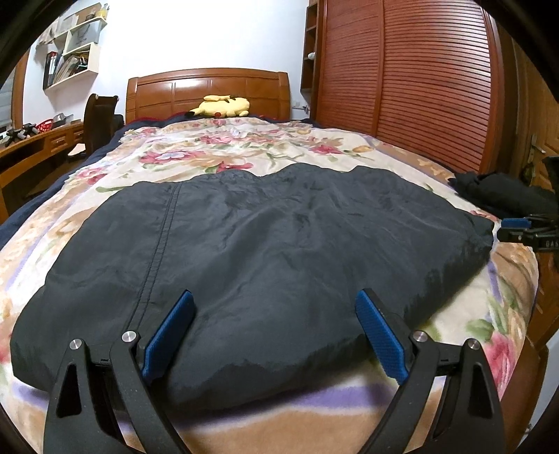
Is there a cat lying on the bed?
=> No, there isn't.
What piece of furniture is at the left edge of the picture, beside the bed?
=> A wooden desk
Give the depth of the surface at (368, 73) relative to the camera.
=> 0.967 m
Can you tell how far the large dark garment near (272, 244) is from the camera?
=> 0.167 m
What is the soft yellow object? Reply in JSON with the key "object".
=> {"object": "plush toy"}
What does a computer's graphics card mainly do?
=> It processes and renders the images shown on the screen.
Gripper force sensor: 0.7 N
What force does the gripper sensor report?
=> 0.7 N
